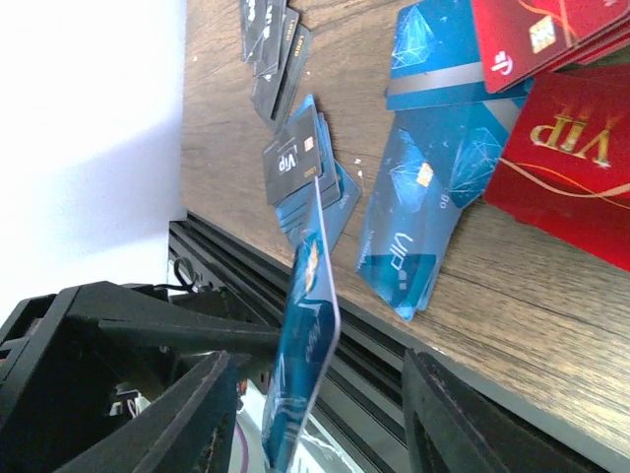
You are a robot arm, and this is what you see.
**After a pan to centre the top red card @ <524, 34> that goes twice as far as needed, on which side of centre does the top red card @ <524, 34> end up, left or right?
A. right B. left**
B.

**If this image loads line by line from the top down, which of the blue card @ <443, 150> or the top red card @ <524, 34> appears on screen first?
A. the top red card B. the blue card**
A.

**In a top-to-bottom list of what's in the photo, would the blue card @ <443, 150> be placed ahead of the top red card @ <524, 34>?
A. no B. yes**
A.

